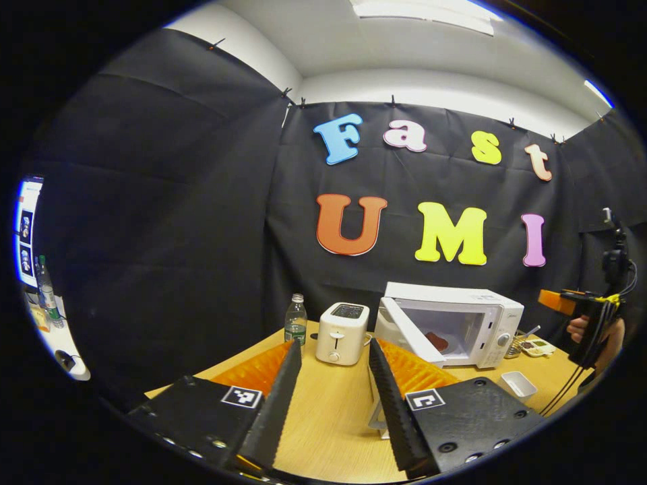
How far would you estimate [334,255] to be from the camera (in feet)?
2.958

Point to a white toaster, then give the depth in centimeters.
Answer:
(342,324), 49.0 centimeters

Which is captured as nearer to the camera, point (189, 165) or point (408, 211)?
point (189, 165)

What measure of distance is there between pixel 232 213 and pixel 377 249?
608 millimetres

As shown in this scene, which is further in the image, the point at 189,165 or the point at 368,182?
the point at 368,182

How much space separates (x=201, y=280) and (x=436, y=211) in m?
0.994

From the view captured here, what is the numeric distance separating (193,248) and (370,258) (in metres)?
0.689

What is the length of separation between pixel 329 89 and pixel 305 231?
46.14 inches

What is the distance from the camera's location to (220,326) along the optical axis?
75.0 cm

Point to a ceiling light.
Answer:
(420, 8)

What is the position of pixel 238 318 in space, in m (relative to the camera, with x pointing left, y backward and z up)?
(0.373, -0.823, -0.368)

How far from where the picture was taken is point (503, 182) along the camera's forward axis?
0.735m

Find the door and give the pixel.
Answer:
(405, 331)

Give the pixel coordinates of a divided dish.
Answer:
(536, 347)

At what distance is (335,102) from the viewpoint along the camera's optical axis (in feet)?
3.340

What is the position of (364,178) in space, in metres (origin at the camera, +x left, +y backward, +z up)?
(-0.180, -0.921, 0.331)

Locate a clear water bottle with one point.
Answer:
(296,320)

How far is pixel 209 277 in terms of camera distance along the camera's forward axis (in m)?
0.722

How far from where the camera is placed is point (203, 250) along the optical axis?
0.704 m

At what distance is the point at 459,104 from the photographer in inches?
33.52

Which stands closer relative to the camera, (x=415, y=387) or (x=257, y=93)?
(x=415, y=387)

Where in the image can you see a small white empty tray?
(517, 384)

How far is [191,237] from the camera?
2.172 feet
